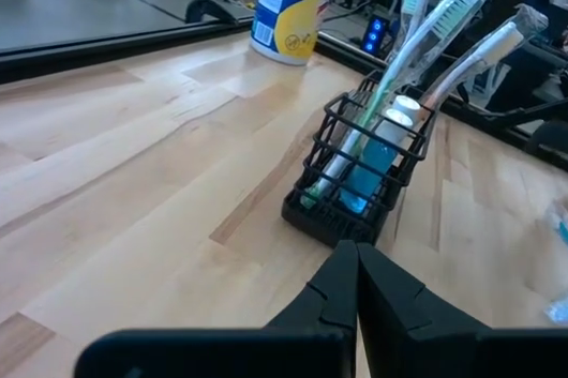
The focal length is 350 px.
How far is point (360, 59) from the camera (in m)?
0.679
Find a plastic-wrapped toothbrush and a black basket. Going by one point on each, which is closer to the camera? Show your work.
Plastic-wrapped toothbrush: pixel (528, 21), depth ~ 25.2 cm
Black basket: pixel (326, 220), depth ~ 28.0 cm
Compare the depths: 25.2 < 28.0
Closer to the camera: plastic-wrapped toothbrush
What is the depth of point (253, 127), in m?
0.379
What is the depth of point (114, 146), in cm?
28.2
